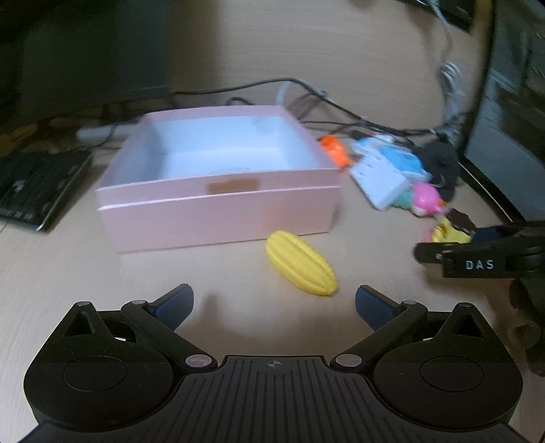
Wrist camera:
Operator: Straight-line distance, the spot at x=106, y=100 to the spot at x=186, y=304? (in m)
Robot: They're about 0.346 m apart.
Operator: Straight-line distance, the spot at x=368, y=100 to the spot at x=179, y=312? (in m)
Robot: They're about 0.464 m apart.
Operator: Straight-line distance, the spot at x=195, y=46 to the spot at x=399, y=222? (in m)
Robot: They're about 0.434 m apart.
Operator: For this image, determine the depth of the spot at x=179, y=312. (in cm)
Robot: Looks like 11.2 cm.
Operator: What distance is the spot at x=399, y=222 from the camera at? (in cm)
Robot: It's roughly 26.3 cm from the lens.
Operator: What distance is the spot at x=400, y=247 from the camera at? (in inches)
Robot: Roughly 9.1 in from the viewpoint.
